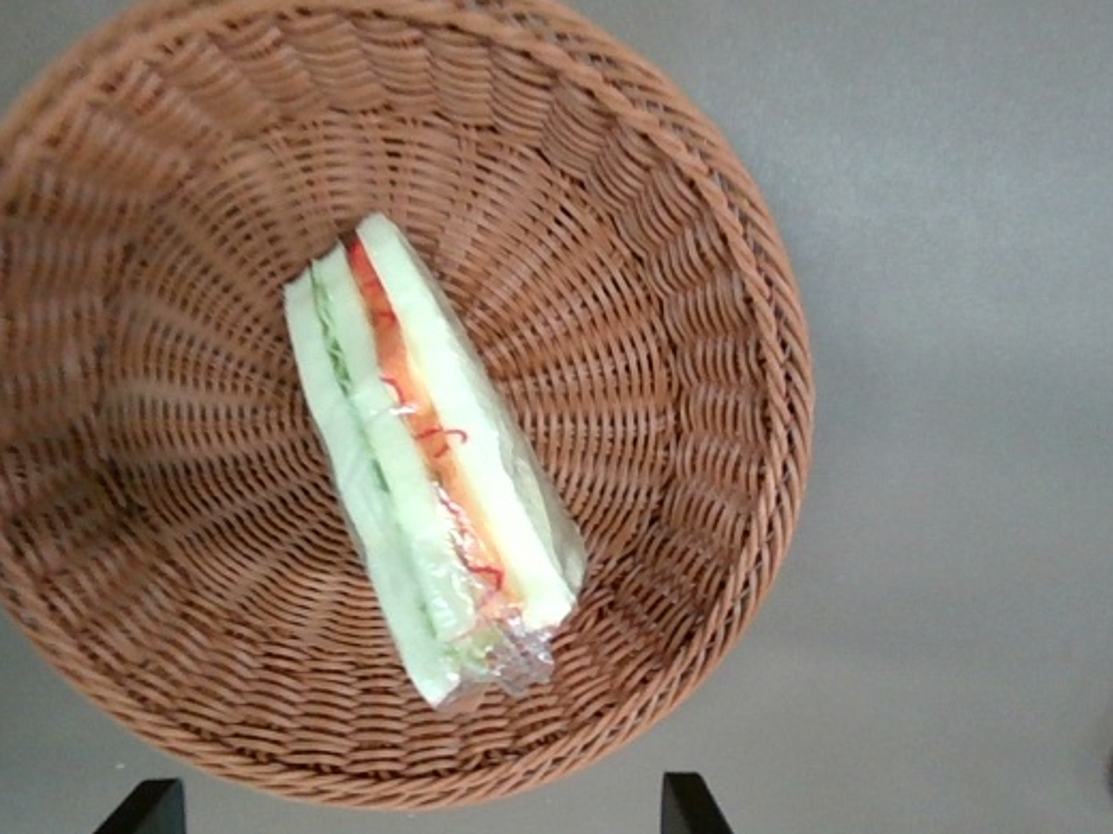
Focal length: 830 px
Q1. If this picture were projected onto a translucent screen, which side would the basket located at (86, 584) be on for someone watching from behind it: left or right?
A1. right

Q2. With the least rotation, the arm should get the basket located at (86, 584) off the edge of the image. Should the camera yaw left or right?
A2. right

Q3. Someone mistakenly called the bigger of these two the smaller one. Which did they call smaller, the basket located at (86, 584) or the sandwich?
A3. the basket

